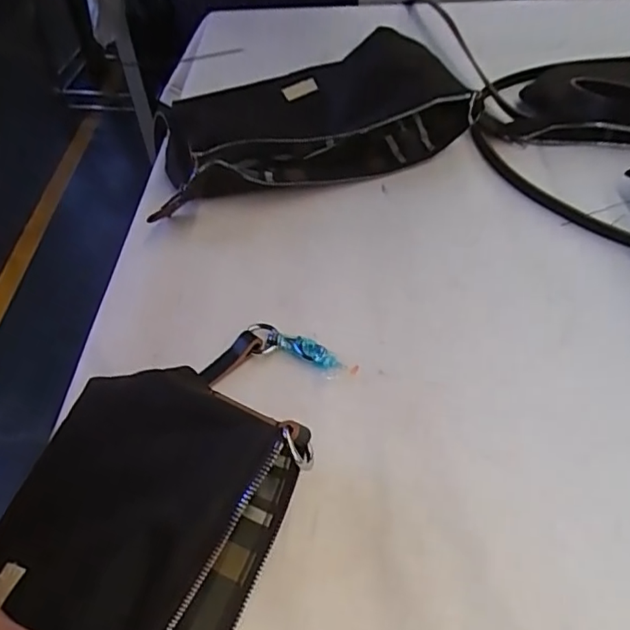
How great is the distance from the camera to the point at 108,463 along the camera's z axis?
26.1 cm

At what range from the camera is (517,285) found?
0.360 metres

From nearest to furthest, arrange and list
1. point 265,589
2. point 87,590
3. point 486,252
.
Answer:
point 87,590 → point 265,589 → point 486,252

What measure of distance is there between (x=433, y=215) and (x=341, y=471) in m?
0.217

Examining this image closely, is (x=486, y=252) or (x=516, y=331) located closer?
(x=516, y=331)

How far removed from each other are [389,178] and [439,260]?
0.283 ft

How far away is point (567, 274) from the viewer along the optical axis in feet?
1.173

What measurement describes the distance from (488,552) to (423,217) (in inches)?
9.60

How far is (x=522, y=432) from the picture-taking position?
0.952 ft

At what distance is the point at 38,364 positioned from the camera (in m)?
1.338

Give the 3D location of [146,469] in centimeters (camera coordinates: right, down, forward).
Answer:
(-7.7, 7.0, 25.0)

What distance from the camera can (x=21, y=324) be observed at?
130.0 centimetres

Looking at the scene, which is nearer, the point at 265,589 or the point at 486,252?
the point at 265,589

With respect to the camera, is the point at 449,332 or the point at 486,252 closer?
the point at 449,332

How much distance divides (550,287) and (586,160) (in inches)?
6.05

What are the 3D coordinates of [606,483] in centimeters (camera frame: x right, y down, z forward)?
(14.2, 8.2, 26.9)

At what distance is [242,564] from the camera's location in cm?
24.6

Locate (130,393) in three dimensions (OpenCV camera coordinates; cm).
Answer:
(-9.3, 4.0, 27.8)

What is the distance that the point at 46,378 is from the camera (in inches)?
52.56

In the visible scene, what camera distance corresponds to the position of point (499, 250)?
0.381 m

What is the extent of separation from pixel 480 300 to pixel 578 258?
0.076 metres

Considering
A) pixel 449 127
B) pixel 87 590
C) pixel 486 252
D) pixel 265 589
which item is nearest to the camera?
pixel 87 590

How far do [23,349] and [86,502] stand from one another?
1.255m
